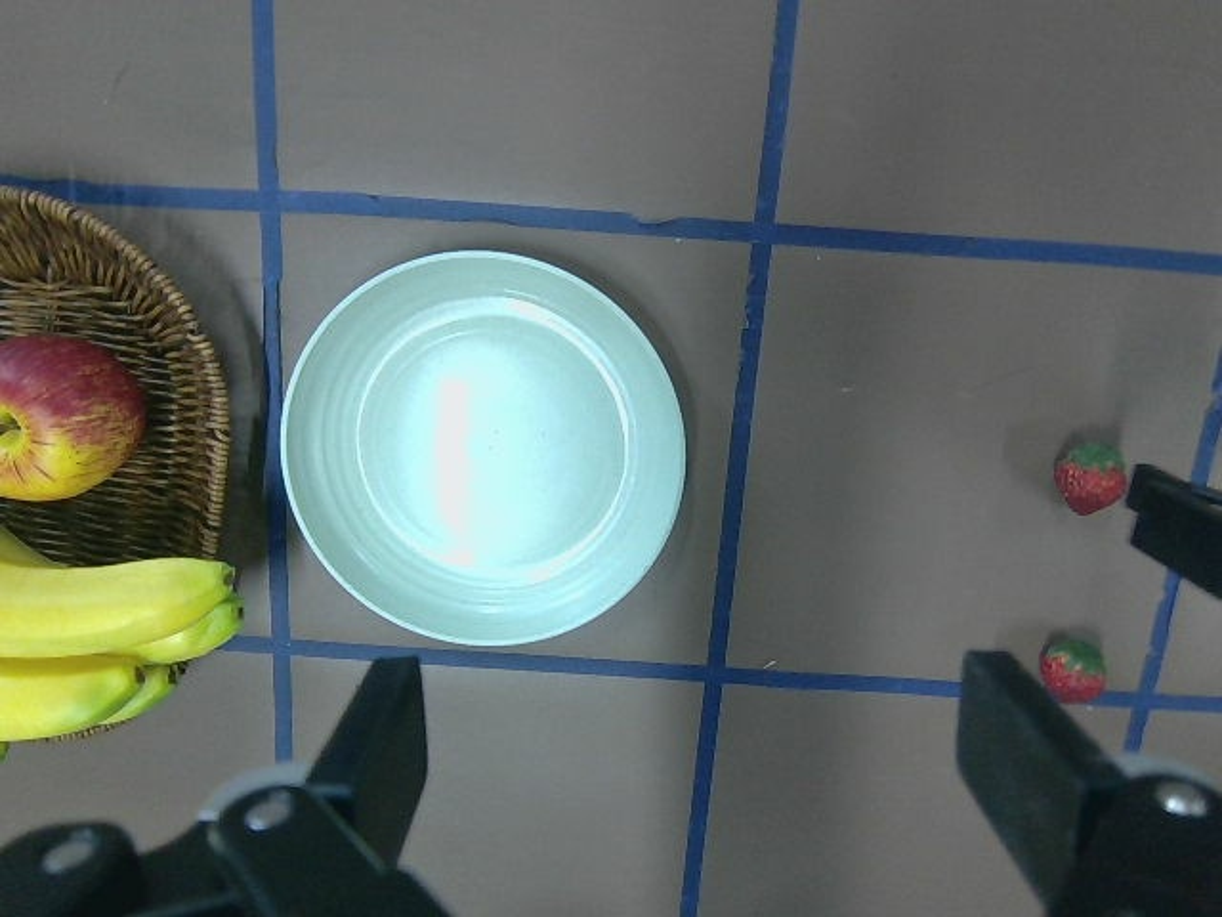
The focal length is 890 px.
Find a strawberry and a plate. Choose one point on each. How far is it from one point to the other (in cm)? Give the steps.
Strawberry: pixel (1089, 476), depth: about 43.4 cm
Plate: pixel (482, 428), depth: about 44.9 cm
Difference across the image: about 29.9 cm
Depth difference = 44.9 - 43.4 = 1.5 cm
Total distance = sqrt(difference across the image^2 + depth difference^2) = sqrt(29.9^2 + 1.5^2) = 29.9 cm
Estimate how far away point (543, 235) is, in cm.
43.2
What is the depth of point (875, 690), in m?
0.493
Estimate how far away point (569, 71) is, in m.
0.413
